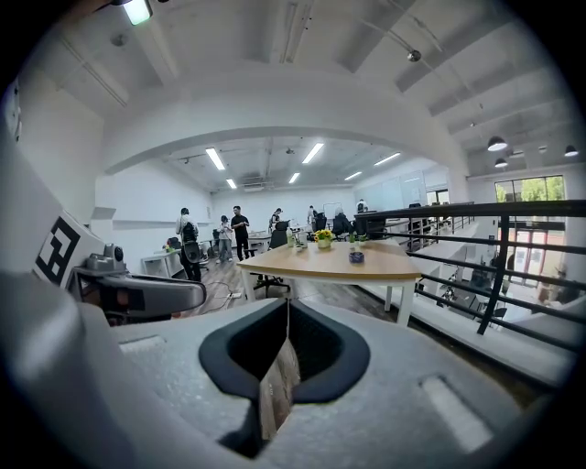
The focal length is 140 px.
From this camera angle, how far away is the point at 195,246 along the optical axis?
252.5cm

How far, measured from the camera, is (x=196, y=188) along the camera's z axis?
4.70 m

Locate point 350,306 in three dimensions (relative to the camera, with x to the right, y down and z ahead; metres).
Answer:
(0.660, 0.808, 1.383)

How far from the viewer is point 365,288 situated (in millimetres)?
1553

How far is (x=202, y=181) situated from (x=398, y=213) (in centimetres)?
642.1

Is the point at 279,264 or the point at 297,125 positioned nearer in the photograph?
the point at 279,264

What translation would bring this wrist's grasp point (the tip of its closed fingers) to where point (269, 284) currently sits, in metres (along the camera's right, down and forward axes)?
(-0.301, 0.661, 1.788)

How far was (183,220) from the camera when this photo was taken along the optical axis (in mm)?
2381

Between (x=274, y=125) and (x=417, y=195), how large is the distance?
5389 mm

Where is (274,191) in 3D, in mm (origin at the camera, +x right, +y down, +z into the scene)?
(-732, -1822, 5776)

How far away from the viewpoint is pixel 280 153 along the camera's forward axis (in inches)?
174.40

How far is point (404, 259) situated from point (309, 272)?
542 mm

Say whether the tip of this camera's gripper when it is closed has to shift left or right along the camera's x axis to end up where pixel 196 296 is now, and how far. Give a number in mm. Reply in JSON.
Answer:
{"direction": "left", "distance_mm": 91}

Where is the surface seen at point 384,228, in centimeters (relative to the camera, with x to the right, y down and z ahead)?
(153.0, -9.5, 203.6)

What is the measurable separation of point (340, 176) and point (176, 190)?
638.1cm

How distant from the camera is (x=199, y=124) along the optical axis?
1.14m

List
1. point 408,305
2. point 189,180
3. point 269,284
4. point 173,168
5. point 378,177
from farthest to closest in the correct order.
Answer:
point 378,177, point 189,180, point 173,168, point 269,284, point 408,305

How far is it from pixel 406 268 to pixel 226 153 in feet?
15.94

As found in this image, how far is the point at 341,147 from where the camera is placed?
4.35 m

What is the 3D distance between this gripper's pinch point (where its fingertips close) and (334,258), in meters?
0.85

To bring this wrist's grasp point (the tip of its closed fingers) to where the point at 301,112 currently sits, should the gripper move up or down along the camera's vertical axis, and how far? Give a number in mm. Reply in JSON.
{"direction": "up", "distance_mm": 1564}

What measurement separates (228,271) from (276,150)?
3990mm

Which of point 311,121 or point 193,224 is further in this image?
point 193,224

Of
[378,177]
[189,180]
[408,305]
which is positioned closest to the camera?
[408,305]

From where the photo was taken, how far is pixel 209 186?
541.7 centimetres

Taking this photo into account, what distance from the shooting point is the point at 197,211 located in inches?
187.90

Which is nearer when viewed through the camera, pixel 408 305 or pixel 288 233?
pixel 408 305
